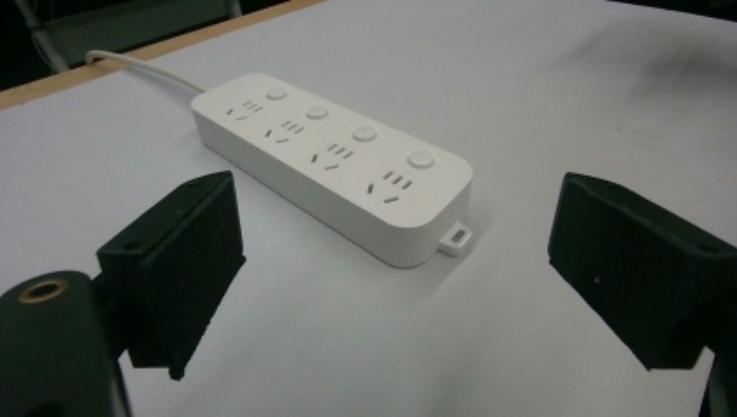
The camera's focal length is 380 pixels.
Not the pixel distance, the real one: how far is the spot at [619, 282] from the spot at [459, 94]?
Just about 0.285 metres.
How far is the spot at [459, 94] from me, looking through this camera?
Roughly 0.337 metres.
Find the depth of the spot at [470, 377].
Around 0.161 metres.
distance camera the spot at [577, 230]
It's about 0.089 metres away.
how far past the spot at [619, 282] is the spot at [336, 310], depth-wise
0.109 metres, approximately.
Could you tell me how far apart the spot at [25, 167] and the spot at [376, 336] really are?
Approximately 0.295 metres.
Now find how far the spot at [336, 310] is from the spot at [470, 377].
0.069 metres or so.
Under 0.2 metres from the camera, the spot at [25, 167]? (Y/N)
N
